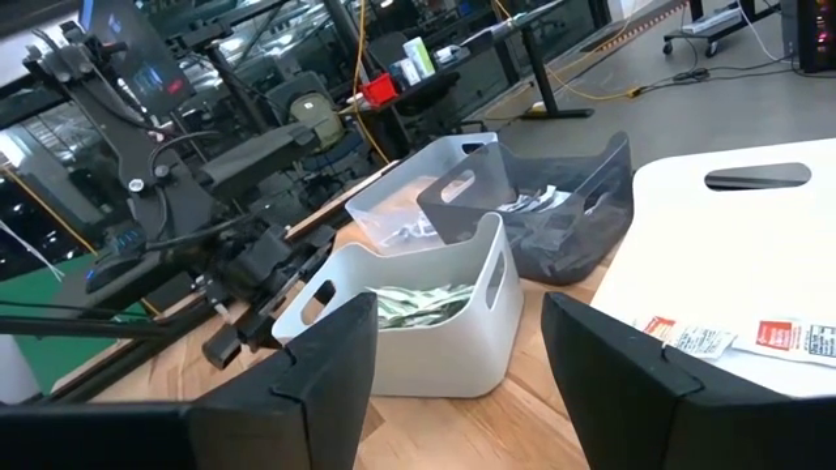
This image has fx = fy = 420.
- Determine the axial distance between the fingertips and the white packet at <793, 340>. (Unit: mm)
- roughly 106 mm
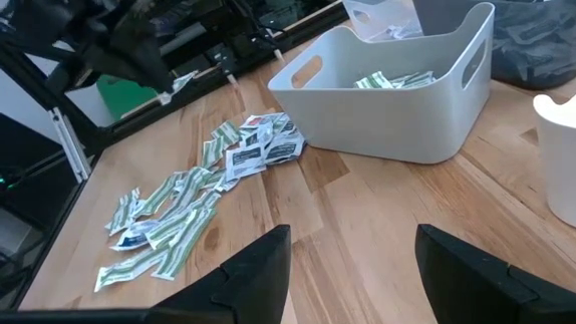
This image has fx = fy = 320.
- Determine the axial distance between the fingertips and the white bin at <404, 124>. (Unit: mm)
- roughly 162 mm
